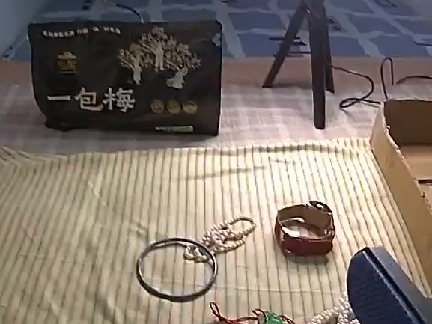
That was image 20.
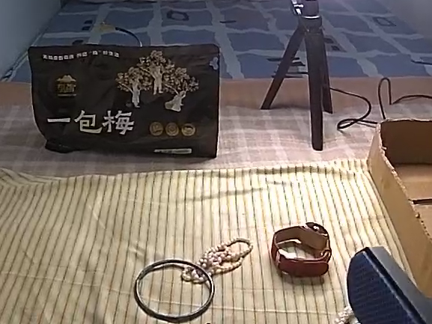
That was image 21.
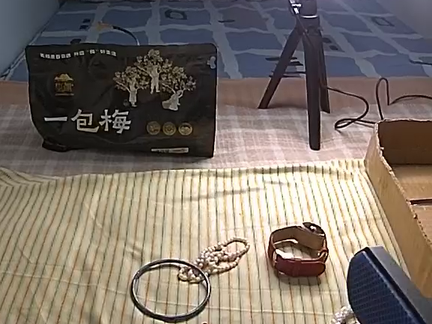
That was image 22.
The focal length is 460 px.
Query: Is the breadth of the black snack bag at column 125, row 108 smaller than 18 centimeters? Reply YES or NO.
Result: YES.
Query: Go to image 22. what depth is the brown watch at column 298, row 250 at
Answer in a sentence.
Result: The distance from the camera to the brown watch at column 298, row 250 is 42.9 centimeters.
